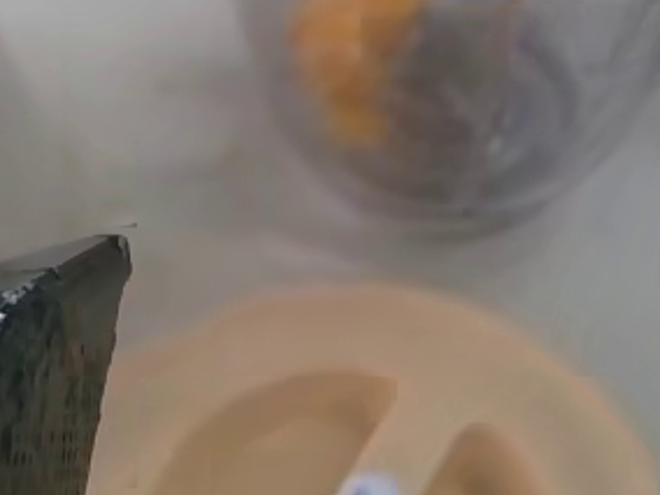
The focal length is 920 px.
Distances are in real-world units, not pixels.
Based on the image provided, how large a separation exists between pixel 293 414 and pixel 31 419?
4.94 inches

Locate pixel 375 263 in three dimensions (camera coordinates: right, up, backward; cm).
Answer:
(1.1, -0.4, -23.4)

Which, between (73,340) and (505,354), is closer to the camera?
(73,340)

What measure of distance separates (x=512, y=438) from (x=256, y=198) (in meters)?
0.099

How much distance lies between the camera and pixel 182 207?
0.811ft

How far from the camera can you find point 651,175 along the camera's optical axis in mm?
244

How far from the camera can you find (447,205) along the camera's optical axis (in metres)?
0.239

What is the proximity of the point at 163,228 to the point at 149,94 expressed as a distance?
0.051 meters

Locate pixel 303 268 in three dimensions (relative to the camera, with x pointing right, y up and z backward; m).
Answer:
(-0.007, -0.005, -0.234)

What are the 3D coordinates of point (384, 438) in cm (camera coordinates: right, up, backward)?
(1.1, -3.7, -18.1)

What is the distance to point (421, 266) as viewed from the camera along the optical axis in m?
0.232

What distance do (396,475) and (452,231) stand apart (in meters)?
0.081

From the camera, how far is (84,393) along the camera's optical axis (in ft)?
0.288

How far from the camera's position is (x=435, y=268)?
0.760ft

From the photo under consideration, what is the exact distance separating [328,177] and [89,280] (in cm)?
16.1

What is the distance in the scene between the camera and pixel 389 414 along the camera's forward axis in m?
0.185

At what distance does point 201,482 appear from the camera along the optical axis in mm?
188

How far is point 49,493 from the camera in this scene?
0.077 metres

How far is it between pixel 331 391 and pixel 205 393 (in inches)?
1.04
